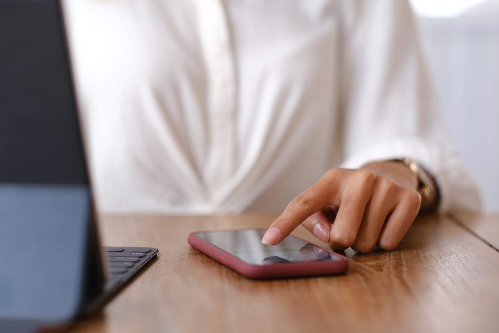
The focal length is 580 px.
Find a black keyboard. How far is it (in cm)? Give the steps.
Pixel: (119, 272)
Opposite edges: (83, 316), (140, 248)
Size in the image = sqrt((140 - 83)**2 + (316 - 248)**2) = 89 px
Real size ~ 6.7 cm
Depth = focal length * real size / size in the image = 580 * 6.7 / 89 = 43.7 cm
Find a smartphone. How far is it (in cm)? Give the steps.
Pixel: (267, 256)
Opposite edges: (188, 239), (347, 266)
Size in the image = sqrt((347 - 188)**2 + (266 - 239)**2) = 161 px
Real size ~ 12.4 cm
Depth = focal length * real size / size in the image = 580 * 12.4 / 161 = 44.7 cm
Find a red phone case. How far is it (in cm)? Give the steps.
Pixel: (271, 268)
Opposite edges: (189, 243), (345, 271)
Size in the image = sqrt((345 - 189)**2 + (271 - 243)**2) = 158 px
Real size ~ 11.6 cm
Depth = focal length * real size / size in the image = 580 * 11.6 / 158 = 42.6 cm
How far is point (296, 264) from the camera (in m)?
0.42
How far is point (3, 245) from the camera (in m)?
0.35
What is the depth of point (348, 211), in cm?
48.4
